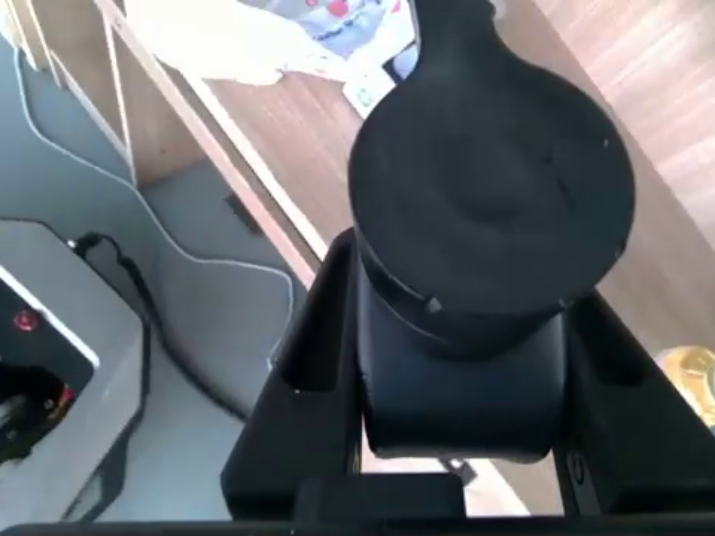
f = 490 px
Prompt: Measure how far the bottle at pixel x=714, y=378 and the point at x=228, y=292 are from each other. (Unit: centimeters)
Response: 94.1 cm

Prompt: What is the depth value of the point at x=228, y=292 in centimeters?
Response: 111.0 cm

Prompt: Let me know the depth of the bottle at pixel x=714, y=378. (Unit: centimeters)
Response: 36.2 cm

Prompt: How far from the point at x=207, y=512 is the point at x=679, y=197 in centimeters?
Response: 102.8 cm

Prompt: dist the point at x=151, y=294 to the point at x=37, y=286 in centimeters?
Response: 30.9 cm

